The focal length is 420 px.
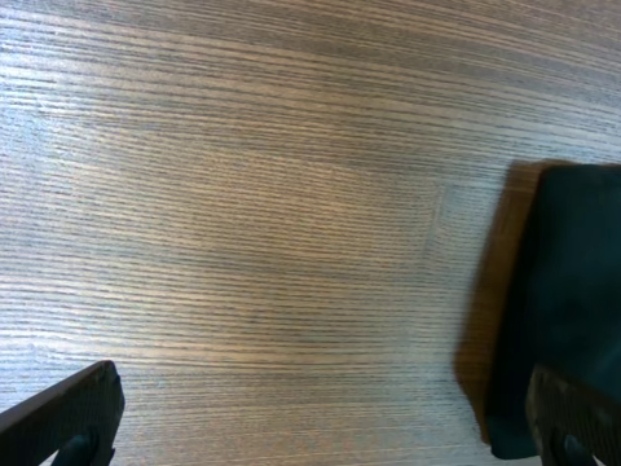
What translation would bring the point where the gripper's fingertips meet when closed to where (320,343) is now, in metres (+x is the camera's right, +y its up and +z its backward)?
(0.002, -0.019, -0.106)

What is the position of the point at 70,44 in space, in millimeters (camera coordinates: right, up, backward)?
(-84, 66, -149)

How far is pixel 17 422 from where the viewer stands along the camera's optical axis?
2.65 inches

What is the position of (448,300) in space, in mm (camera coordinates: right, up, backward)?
(70, -34, -210)

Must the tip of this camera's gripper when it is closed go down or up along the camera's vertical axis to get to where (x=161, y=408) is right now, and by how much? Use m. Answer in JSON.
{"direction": "down", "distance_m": 0.046}

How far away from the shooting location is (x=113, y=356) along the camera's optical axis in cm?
18.3

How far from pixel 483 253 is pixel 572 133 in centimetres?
7.2

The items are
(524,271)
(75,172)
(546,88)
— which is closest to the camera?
(75,172)

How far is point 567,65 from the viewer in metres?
0.188

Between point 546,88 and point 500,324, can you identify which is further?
point 500,324

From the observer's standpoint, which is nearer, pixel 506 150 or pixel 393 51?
pixel 393 51

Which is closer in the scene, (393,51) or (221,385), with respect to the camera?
(393,51)

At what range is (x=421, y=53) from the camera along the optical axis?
17.3 centimetres

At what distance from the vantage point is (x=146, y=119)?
160mm

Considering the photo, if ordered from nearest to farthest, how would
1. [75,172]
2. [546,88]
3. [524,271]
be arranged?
[75,172], [546,88], [524,271]

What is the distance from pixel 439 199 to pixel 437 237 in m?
0.018

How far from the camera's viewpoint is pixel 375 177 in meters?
0.184

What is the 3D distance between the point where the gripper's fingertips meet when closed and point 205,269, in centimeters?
9.9

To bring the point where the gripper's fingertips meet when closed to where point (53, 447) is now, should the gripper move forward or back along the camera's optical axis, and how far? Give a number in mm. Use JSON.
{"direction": "back", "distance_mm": 21}

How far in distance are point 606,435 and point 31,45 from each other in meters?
0.192

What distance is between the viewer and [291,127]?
0.171 m

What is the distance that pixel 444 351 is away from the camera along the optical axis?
0.714ft

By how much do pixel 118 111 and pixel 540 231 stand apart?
0.641 ft

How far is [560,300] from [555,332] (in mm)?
17

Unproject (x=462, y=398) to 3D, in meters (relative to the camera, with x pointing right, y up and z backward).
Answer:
(0.085, -0.092, -0.229)

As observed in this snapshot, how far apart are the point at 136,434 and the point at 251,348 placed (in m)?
0.066

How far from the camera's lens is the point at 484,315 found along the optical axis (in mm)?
216
